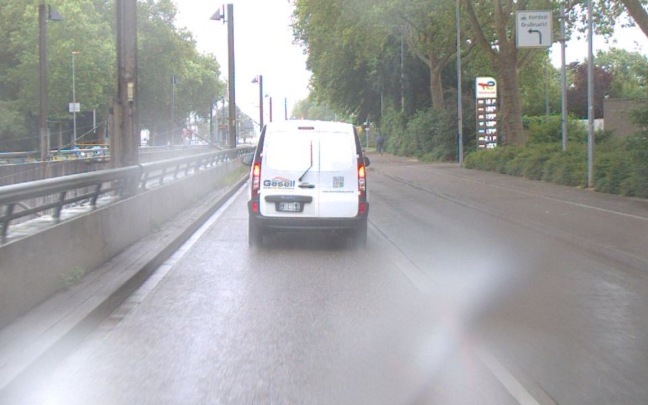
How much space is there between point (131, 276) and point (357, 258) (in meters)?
4.33

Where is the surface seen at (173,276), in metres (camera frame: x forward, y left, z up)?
(12.44, 1.70, -0.80)

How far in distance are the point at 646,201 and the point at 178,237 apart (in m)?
12.5

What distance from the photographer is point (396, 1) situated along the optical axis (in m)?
64.9

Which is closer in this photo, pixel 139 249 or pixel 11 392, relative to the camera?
pixel 11 392

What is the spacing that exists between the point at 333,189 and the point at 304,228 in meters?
0.66

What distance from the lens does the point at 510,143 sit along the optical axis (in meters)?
49.3

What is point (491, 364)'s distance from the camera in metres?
7.79

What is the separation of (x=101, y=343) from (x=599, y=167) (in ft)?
76.2

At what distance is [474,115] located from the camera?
65207 mm

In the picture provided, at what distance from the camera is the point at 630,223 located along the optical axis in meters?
18.6

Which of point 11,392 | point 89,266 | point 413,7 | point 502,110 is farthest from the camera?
point 413,7

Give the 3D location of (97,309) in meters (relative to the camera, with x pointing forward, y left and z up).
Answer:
(9.07, 1.87, -0.84)

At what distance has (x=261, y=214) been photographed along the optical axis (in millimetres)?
15040

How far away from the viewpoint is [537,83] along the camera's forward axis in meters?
75.6

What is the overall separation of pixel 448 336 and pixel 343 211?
6.31 meters

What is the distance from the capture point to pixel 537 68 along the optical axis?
72.9 m

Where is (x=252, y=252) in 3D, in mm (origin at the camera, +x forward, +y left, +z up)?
(14798, 966, -641)

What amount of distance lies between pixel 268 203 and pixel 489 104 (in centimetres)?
4090

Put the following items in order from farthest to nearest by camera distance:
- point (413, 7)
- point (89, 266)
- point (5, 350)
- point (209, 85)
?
point (413, 7)
point (209, 85)
point (89, 266)
point (5, 350)

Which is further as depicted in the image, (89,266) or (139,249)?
(139,249)

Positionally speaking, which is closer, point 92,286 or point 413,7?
point 92,286

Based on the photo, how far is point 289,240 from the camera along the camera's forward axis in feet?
49.1
